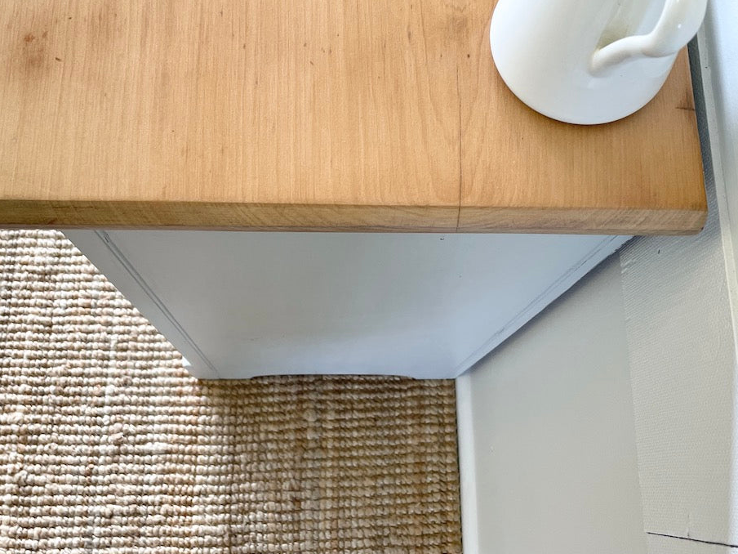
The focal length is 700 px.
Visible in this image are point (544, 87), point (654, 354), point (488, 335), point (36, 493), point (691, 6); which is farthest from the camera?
point (36, 493)

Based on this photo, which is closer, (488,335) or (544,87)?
(544,87)

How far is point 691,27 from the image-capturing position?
11.1 inches

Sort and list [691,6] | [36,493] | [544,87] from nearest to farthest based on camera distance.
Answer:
1. [691,6]
2. [544,87]
3. [36,493]

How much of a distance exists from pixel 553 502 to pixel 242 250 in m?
0.35

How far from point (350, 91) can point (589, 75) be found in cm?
13

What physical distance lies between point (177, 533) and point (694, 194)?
75 centimetres

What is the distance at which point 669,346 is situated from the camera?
16.6 inches

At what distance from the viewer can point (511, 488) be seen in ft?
2.39

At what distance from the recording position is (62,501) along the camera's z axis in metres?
0.89

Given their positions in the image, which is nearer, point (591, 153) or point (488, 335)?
point (591, 153)

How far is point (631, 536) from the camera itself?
474 millimetres

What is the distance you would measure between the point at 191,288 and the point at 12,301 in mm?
534

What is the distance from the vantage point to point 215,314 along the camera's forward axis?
0.60 m

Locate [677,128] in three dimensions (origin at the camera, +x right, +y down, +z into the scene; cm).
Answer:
(17, -8, 39)

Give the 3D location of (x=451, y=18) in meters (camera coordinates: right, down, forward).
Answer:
(0.05, -0.15, 0.40)

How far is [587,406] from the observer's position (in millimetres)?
533

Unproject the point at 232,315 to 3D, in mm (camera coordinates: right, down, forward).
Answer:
(-119, 34, 610)

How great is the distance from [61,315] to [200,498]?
307mm

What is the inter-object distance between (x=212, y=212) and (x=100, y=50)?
4.5 inches

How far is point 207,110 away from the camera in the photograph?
380mm

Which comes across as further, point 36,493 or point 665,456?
point 36,493

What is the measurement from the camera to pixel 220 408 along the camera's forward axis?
0.93m
